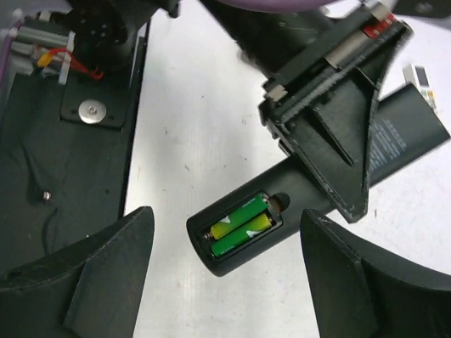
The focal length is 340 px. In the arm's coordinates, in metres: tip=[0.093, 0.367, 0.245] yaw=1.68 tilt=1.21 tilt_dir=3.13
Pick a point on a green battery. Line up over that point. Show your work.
Green battery: at (262, 222)
Where the gripper would land: (188, 240)
Offset right in the image ~ 0.043 m
Offset up in the image ~ 0.010 m
Image right, in the arm's axes = (cos(yaw), sin(yaw)) = (cos(1.68), sin(1.68)) = (-0.109, 0.994)
Image up, in the arm's axes = (-sin(yaw), cos(yaw)) = (-0.994, -0.109)
Move = offset right * image right + offset up * image up = 0.043 * (-0.109, 0.994) + 0.010 * (-0.994, -0.109) = (-0.015, 0.042) m
Target = tip + move = (0.093, 0.367) + (-0.015, 0.042) = (0.078, 0.409) m
Distance to move = sqrt((-0.015)**2 + 0.042**2) = 0.045 m
Lined up before the move (within 0.02 m)? 0.045 >= 0.02, so no
